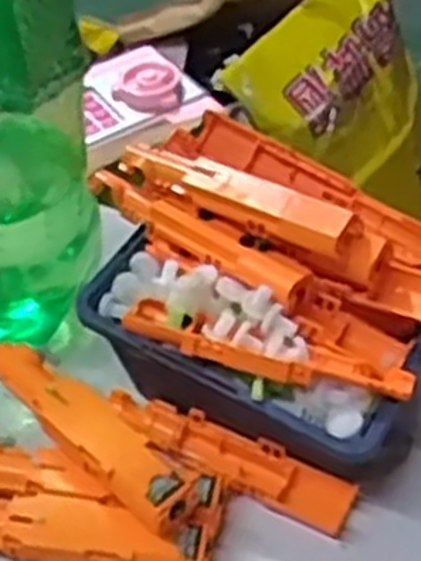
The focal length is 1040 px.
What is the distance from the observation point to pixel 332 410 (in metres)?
0.433

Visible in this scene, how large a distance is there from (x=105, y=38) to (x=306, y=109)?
0.953 feet

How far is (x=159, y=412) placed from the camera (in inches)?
18.87

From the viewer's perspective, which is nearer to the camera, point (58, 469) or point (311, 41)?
point (58, 469)

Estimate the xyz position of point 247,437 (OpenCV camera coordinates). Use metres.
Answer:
(0.016, 0.067, 0.468)

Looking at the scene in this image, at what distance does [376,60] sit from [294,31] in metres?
0.059

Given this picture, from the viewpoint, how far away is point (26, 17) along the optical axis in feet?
1.261

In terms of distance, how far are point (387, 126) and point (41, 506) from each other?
1.141ft

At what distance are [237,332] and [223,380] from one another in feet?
0.069

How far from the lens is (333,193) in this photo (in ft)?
1.587

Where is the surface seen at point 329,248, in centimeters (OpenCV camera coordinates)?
(5.0, -1.4, 43.7)

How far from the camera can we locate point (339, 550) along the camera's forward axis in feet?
1.440

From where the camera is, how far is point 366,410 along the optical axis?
1.411 ft

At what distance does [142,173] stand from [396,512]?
18.4 centimetres

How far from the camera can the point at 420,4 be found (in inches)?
73.48

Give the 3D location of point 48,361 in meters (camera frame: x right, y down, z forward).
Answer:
(-0.073, 0.036, 0.477)

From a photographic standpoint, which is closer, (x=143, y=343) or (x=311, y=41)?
(x=143, y=343)

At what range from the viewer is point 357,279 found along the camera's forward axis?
44.7cm

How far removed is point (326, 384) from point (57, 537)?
12.3cm

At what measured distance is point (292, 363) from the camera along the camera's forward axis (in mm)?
429
